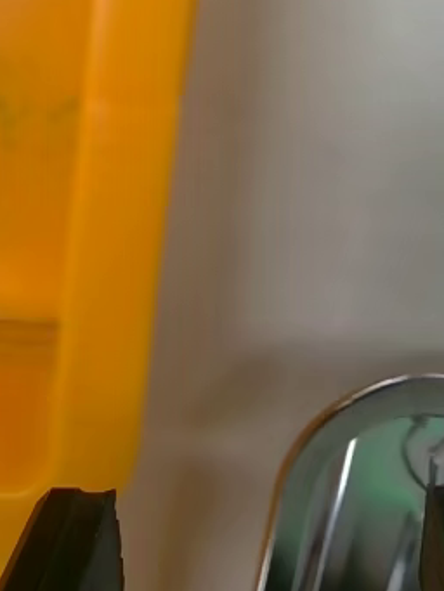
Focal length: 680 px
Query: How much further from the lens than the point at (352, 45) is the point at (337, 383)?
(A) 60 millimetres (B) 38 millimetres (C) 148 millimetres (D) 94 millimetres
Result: B
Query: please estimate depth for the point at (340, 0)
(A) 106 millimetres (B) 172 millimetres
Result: B
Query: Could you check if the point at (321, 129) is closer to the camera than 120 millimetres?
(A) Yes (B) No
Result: B
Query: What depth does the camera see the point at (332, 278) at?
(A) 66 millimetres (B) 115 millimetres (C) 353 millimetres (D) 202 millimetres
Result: D
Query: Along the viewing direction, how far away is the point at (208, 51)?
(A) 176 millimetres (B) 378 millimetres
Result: A
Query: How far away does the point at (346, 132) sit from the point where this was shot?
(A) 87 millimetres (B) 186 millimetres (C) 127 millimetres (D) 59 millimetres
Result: B
